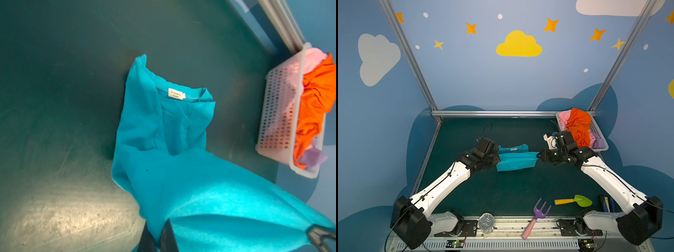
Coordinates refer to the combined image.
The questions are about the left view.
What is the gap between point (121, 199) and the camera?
23.9 cm

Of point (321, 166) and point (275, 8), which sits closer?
point (275, 8)

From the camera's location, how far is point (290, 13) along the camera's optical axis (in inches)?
16.08

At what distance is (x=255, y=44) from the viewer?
18.69 inches

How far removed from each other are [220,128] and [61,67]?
0.359m

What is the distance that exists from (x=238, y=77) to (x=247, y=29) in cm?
14.4

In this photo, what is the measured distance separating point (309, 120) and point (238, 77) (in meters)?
0.231

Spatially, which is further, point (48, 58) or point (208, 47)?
point (208, 47)

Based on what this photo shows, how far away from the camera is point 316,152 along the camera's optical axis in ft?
1.562

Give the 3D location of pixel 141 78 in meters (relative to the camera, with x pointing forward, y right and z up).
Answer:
(0.240, -0.047, 0.075)

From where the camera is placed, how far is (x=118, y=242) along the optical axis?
0.237 m

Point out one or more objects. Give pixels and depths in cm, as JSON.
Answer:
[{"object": "white label", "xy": [175, 93], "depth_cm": 28.9}]

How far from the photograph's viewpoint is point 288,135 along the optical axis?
1.325 ft

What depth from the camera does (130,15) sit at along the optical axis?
24.7 cm

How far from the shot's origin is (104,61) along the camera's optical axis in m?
0.223

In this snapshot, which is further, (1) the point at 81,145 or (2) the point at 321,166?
(2) the point at 321,166

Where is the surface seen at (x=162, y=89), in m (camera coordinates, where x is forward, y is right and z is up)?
(0.273, -0.011, 0.065)

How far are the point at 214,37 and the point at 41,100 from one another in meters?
0.384
